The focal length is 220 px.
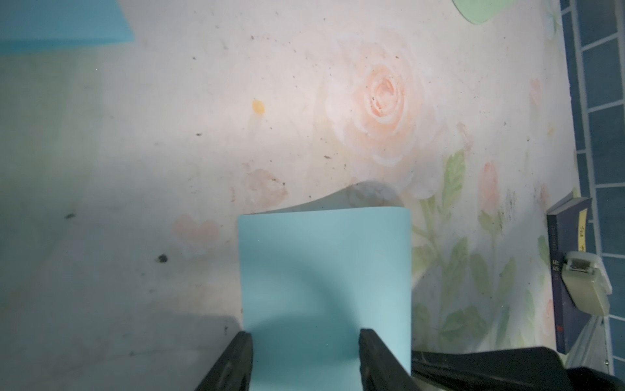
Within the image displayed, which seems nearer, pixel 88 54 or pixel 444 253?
pixel 88 54

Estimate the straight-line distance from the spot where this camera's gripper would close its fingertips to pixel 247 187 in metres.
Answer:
0.065

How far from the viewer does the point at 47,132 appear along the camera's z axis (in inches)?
2.69

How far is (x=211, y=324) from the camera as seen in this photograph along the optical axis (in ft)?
0.296

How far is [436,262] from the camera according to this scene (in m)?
0.169

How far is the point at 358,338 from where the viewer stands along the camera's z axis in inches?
4.03

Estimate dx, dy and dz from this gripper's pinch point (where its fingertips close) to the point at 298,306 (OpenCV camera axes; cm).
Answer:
(-0.4, -0.9, 0.4)

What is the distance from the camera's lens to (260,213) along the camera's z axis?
0.101 meters

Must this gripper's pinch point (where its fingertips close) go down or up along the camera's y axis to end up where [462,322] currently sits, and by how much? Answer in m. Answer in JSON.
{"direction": "down", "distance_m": 0.040}

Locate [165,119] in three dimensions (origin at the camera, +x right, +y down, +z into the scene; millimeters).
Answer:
(-53, -32, 83)

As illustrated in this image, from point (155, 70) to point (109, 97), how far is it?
1.8 centimetres

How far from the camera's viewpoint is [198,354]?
8.8 centimetres

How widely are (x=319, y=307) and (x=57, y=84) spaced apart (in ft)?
0.397

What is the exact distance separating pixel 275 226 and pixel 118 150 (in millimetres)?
63

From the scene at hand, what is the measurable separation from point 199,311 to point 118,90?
0.082 metres

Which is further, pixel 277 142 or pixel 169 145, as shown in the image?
pixel 277 142

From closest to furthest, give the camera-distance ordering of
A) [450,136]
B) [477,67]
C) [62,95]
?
[62,95]
[450,136]
[477,67]

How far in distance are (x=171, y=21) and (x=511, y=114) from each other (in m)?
0.319

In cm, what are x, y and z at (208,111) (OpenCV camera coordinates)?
(-4.0, -3.8, 9.1)

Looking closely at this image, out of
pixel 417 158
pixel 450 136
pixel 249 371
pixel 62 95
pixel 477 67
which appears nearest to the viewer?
pixel 62 95

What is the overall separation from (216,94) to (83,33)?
42 mm

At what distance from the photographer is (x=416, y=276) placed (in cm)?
15.7

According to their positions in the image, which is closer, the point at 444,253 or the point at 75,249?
the point at 75,249

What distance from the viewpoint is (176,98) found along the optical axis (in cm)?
8.5

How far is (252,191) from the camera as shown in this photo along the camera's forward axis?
99mm

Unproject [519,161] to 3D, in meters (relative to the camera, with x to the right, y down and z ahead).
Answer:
(0.244, -0.052, 0.248)

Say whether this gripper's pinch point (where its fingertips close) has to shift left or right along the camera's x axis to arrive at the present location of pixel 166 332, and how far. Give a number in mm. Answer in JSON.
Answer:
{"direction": "left", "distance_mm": 53}
